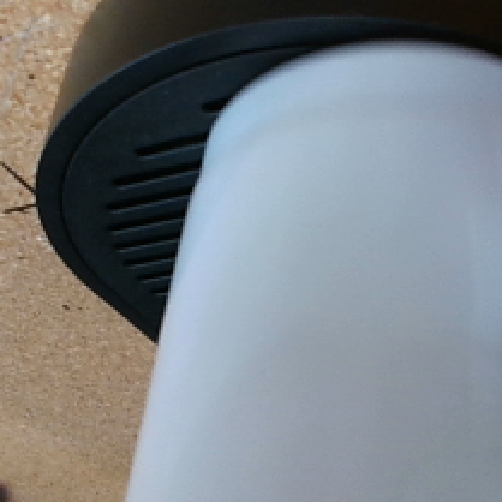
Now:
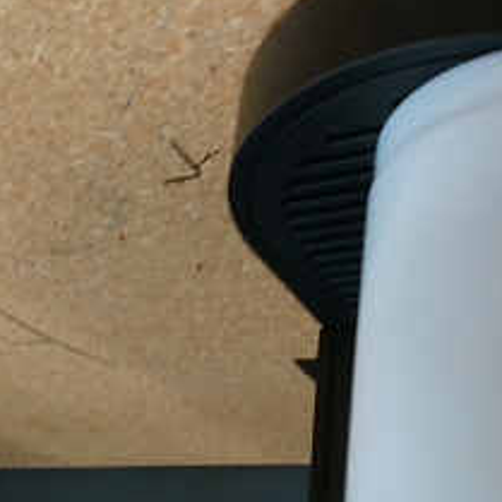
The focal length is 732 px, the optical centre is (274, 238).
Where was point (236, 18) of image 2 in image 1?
[45, 15]
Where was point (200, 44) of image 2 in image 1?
[11, 47]
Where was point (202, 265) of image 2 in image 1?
[69, 305]
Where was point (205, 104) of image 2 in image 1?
[31, 119]
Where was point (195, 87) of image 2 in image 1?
[16, 99]
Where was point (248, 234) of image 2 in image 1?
[76, 268]
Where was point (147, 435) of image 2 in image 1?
[50, 494]
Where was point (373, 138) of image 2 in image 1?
[196, 149]
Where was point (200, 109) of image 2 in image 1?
[27, 124]
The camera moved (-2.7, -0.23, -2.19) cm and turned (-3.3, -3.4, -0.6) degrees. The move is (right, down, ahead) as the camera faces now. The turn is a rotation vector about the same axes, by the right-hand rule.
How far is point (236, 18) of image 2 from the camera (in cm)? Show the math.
In image 1: (45, 15)
Lens distortion: small
Corrected for the turn = (45, 15) rotated by (3.3, 3.4, 0.6) degrees = (91, -30)
Disparity in x = 91 - 236 = -145 px
Pixels from centre = 91 - 274 = -183 px
Depth = (focal length * move right - pixels from centre * move ahead) / disparity = (732 * (-2.7) - (-183) * (-2.19)) / (-145) = (-1976.4 - 400.77) / (-145) = -2377.17 / (-145) = 16.4 cm
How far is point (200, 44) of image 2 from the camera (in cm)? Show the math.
In image 1: (11, 47)
Lens distortion: small
Corrected for the turn = (11, 47) rotated by (3.3, 3.4, 0.6) degrees = (57, 3)
Disparity in x = 57 - 200 = -143 px
Pixels from centre = 57 - 274 = -217 px
Depth = (focal length * move right - pixels from centre * move ahead) / disparity = (732 * (-2.7) - (-217) * (-2.19)) / (-143) = (-1976.4 - 475.23) / (-143) = -2451.63 / (-143) = 17.1 cm
